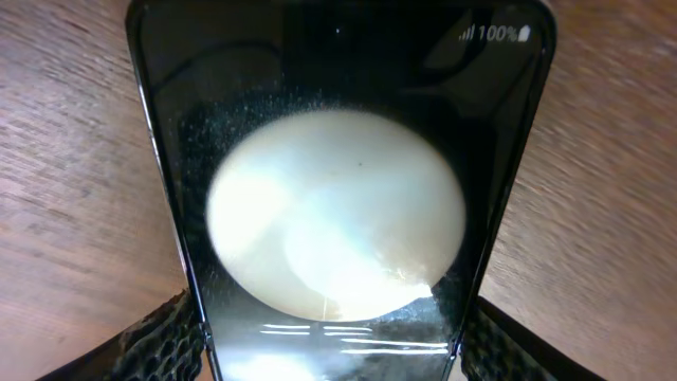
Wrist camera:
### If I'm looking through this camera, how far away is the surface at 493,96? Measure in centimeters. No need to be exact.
About 6 cm

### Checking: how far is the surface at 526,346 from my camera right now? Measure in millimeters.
About 66 mm

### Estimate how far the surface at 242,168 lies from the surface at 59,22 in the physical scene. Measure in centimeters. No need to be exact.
About 5 cm

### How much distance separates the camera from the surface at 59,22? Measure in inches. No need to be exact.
About 3 in

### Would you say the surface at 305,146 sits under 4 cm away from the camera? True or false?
False

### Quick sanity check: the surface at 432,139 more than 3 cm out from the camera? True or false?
True

